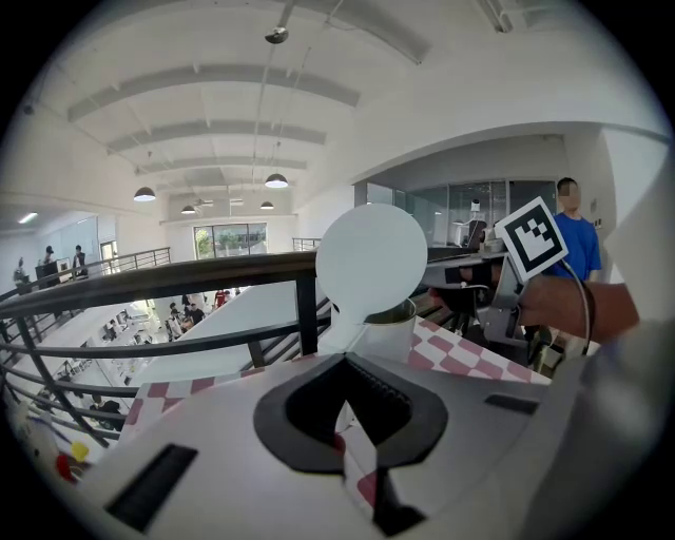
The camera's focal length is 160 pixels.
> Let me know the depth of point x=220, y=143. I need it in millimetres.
2752 mm
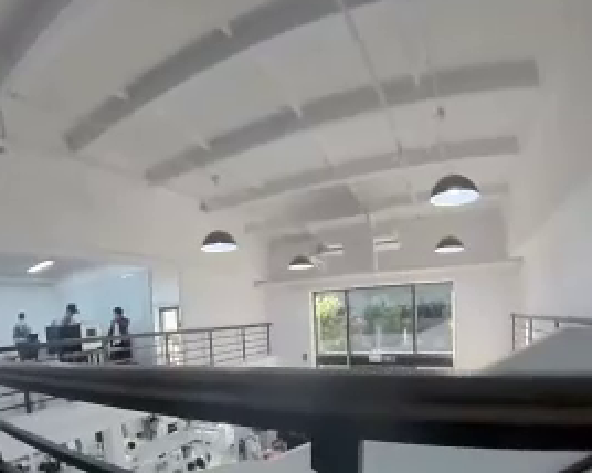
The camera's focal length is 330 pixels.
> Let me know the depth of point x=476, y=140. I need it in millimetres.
4779 mm
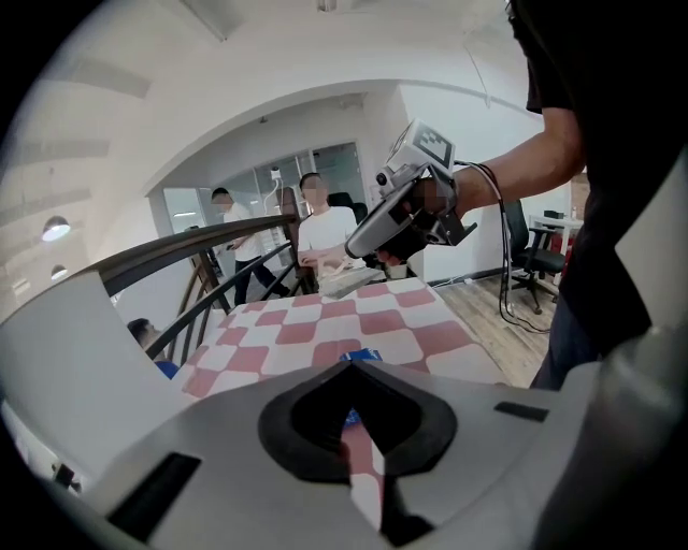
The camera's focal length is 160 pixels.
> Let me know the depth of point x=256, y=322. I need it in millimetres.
376 mm
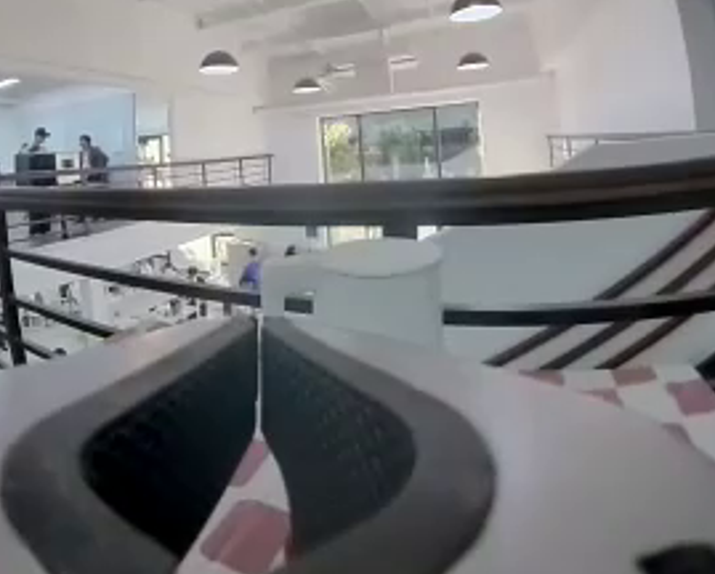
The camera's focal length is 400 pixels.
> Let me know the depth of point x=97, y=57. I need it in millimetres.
3553 mm
